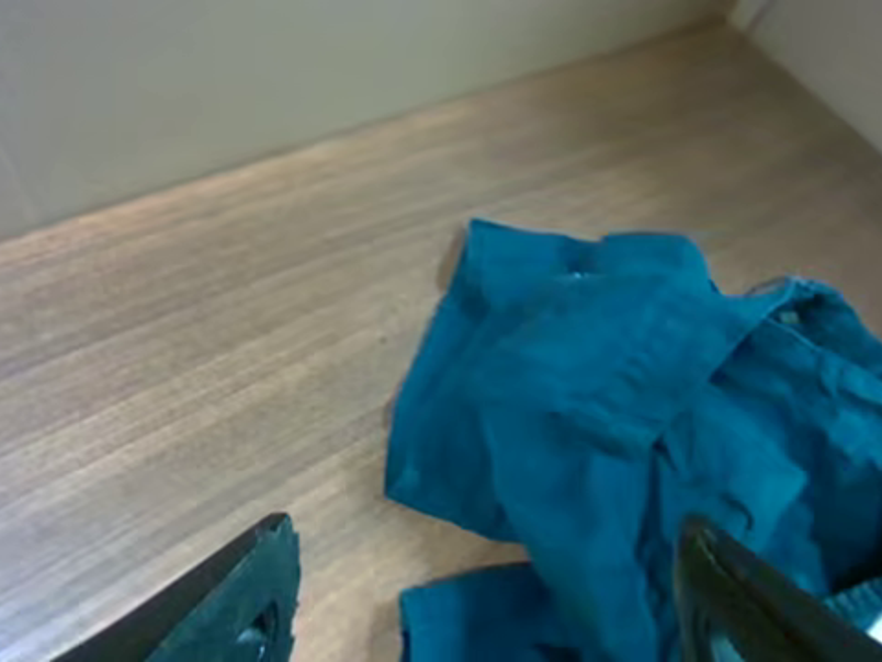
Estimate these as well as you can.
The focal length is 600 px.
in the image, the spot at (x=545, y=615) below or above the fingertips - Below.
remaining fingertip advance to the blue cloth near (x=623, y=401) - 179 mm.
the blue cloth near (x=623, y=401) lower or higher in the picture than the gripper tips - Higher.
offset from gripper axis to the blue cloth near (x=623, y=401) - Right: 65 mm, then down: 88 mm.
